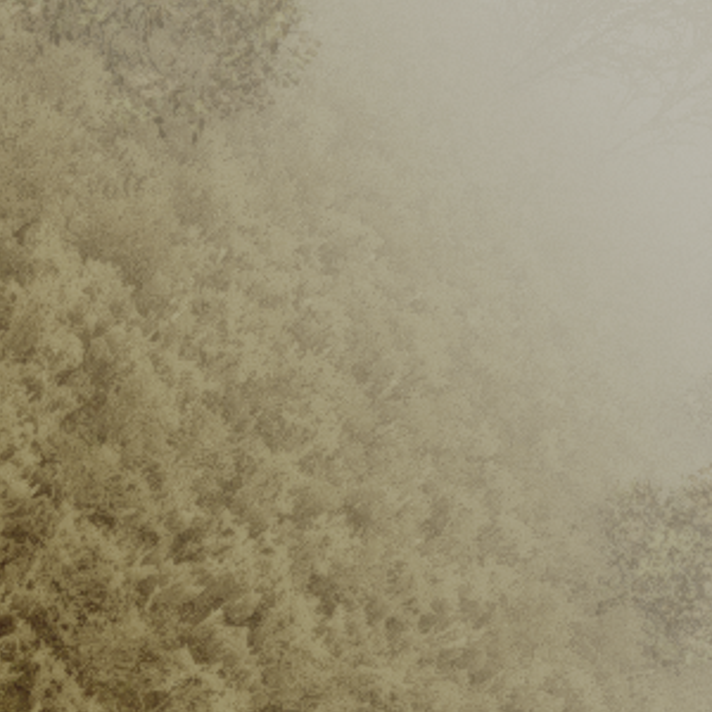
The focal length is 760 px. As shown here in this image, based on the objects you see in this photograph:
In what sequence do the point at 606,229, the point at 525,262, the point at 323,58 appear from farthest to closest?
the point at 606,229, the point at 525,262, the point at 323,58

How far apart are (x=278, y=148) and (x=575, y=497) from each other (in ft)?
20.3

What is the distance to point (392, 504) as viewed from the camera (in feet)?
24.9

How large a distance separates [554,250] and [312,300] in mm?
10287

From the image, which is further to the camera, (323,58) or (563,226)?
(563,226)

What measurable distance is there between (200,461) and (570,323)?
11.1 m

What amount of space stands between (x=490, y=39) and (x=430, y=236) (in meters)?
18.6

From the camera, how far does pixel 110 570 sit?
4081 millimetres

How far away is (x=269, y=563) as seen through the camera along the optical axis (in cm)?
598

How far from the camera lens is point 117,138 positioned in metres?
7.43

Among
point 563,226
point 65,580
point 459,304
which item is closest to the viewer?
point 65,580

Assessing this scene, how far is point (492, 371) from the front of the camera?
1067cm

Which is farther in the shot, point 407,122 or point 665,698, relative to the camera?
point 407,122

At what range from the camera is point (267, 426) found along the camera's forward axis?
699 centimetres

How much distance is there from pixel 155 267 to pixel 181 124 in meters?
2.62

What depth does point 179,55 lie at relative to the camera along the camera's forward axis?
906cm

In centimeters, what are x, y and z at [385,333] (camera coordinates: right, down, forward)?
(26, -20, 879)

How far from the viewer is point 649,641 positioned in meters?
9.34

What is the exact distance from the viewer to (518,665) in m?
6.80

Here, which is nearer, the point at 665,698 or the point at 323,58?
the point at 665,698

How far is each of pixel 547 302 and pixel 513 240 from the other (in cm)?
178

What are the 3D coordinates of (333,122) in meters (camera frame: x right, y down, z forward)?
(-0.47, -3.44, 12.35)

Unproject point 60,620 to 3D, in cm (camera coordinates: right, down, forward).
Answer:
(-168, 151, 395)
